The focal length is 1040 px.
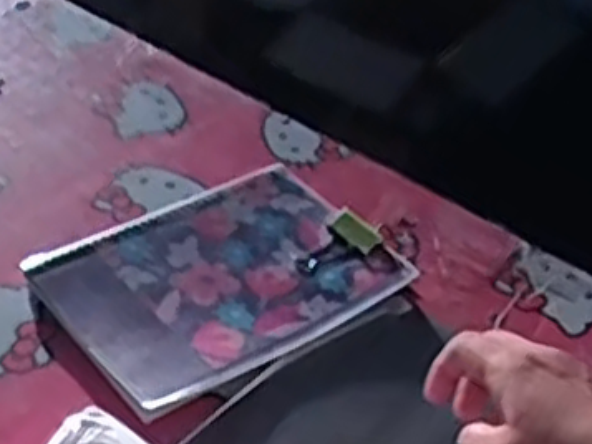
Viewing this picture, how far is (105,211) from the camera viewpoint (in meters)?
0.761

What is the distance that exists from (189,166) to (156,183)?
0.038 metres

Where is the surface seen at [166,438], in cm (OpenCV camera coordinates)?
(-7.5, 12.5, 60.6)

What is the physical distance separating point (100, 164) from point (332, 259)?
210 millimetres

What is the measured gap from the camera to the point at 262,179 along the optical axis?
78.9 centimetres

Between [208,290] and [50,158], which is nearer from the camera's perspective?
[208,290]

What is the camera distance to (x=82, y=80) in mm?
892

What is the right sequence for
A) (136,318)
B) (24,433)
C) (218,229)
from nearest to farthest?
(24,433) < (136,318) < (218,229)

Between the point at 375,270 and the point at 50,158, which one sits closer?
the point at 375,270

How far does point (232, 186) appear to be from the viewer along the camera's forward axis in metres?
0.784

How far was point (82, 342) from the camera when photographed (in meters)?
0.649

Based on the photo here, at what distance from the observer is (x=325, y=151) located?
0.843m

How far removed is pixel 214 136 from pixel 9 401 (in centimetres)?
31.0

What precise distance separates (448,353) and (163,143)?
0.395 m

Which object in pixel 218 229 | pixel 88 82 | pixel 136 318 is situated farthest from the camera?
pixel 88 82

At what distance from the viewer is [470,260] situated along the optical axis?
0.755 m

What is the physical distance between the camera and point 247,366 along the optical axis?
0.639 m

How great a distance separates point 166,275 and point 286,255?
8.5 centimetres

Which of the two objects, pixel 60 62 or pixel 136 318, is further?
pixel 60 62

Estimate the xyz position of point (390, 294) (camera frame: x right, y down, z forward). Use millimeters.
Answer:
(64, 49, 706)

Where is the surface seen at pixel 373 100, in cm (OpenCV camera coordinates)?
(13.4, -20.9, 177.4)

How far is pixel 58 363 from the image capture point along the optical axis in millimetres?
642

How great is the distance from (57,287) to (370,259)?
0.213 m
